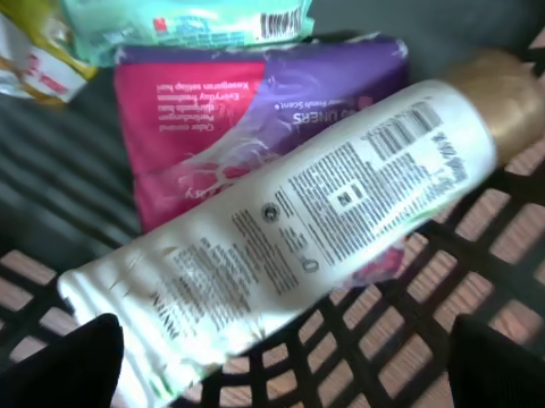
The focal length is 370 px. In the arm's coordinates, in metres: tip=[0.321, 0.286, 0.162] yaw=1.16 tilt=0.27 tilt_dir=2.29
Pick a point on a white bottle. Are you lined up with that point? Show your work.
White bottle: at (300, 215)
Spot straight below the gripper: (260, 260)
Offset right in the picture ≈ 0.016 m
Offset up in the picture ≈ 0.019 m
Picture right, in the arm's axes = (cos(yaw), sin(yaw)) = (cos(1.16), sin(1.16)) = (0.399, 0.917)
Picture up, in the arm's axes = (-sin(yaw), cos(yaw)) = (-0.917, 0.399)
Move = offset right × picture right + offset up × picture up = 0.016 × (0.399, 0.917) + 0.019 × (-0.917, 0.399) = (-0.011, 0.022) m
Goal = tip + move = (0.321, 0.286) + (-0.011, 0.022) = (0.310, 0.308) m
Length of the move = √((-0.011)² + 0.022²) = 0.025 m
Lined up (within 0.02 m)? 0.025 ≥ 0.02, so no
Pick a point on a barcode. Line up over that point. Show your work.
Barcode: at (396, 135)
Spot straight below the gripper: (260, 260)
Offset right in the picture ≈ 0.051 m
Offset up in the picture ≈ 0.050 m
Picture right, in the arm's axes = (cos(yaw), sin(yaw)) = (cos(1.16), sin(1.16)) = (0.399, 0.917)
Picture up, in the arm's axes = (-sin(yaw), cos(yaw)) = (-0.917, 0.399)
Move = offset right × picture right + offset up × picture up = 0.051 × (0.399, 0.917) + 0.050 × (-0.917, 0.399) = (-0.026, 0.067) m
Goal = tip + move = (0.321, 0.286) + (-0.026, 0.067) = (0.295, 0.353) m
Length of the move = √((-0.026)² + 0.067²) = 0.072 m
Lined up already (within 0.02 m)? 0.072 ≥ 0.02, so no
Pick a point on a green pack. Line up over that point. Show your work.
Green pack: at (186, 17)
Spot straight below the gripper: (260, 260)
Offset right in the picture ≈ -0.029 m
Offset up in the picture ≈ 0.100 m
Picture right, in the arm's axes = (cos(yaw), sin(yaw)) = (cos(1.16), sin(1.16)) = (0.399, 0.917)
Picture up, in the arm's axes = (-sin(yaw), cos(yaw)) = (-0.917, 0.399)
Move = offset right × picture right + offset up × picture up = -0.029 × (0.399, 0.917) + 0.100 × (-0.917, 0.399) = (-0.103, 0.013) m
Goal = tip + move = (0.321, 0.286) + (-0.103, 0.013) = (0.218, 0.299) m
Length of the move = √((-0.103)² + 0.013²) = 0.104 m
Lined up already (within 0.02 m)? 0.104 ≥ 0.02, so no
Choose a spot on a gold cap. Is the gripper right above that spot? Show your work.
Gold cap: at (504, 96)
Spot straight below the gripper: (260, 260)
Offset right in the picture ≈ 0.091 m
Offset up in the picture ≈ 0.065 m
Picture right, in the arm's axes = (cos(yaw), sin(yaw)) = (cos(1.16), sin(1.16)) = (0.399, 0.917)
Picture up, in the arm's axes = (-sin(yaw), cos(yaw)) = (-0.917, 0.399)
Move = offset right × picture right + offset up × picture up = 0.091 × (0.399, 0.917) + 0.065 × (-0.917, 0.399) = (-0.023, 0.109) m
Goal = tip + move = (0.321, 0.286) + (-0.023, 0.109) = (0.298, 0.395) m
Length of the move = √((-0.023)² + 0.109²) = 0.111 m
Lined up (within 0.02 m)? 0.111 ≥ 0.02, so no
